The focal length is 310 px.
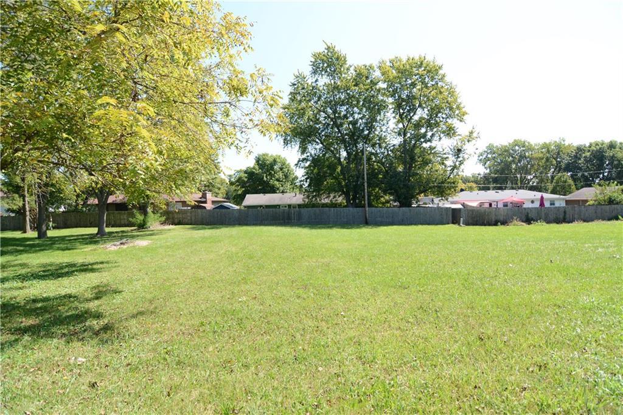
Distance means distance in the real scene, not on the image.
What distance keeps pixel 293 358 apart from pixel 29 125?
171 inches

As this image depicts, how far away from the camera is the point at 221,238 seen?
56.6ft

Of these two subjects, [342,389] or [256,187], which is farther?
[256,187]

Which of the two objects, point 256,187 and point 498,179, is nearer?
point 256,187

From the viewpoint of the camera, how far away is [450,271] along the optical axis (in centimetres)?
781

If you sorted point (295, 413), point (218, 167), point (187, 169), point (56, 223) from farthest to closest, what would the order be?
point (56, 223) > point (187, 169) > point (218, 167) > point (295, 413)

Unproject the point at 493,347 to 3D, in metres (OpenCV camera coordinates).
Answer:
(2.20, 1.69, 3.78)

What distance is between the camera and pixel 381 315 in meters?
4.95

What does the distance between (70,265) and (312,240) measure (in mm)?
9806

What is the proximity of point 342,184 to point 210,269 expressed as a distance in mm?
26854

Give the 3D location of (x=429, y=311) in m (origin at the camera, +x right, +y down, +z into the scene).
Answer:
(1.90, 1.68, 5.02)

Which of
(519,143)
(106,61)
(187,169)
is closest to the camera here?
(106,61)

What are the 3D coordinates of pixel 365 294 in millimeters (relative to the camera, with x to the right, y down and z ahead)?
(1058, 1685, 6078)

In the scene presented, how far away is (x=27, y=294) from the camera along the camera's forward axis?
6.93 metres

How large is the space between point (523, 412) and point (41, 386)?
4631 millimetres

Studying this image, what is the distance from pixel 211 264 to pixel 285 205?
130ft

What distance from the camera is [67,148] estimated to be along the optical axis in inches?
199

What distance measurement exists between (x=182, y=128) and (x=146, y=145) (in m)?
2.59

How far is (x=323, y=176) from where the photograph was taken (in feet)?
116

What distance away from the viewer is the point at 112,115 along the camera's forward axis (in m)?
3.56

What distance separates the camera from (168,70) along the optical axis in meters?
5.25

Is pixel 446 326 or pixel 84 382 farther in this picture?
pixel 446 326

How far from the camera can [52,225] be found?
29219 mm
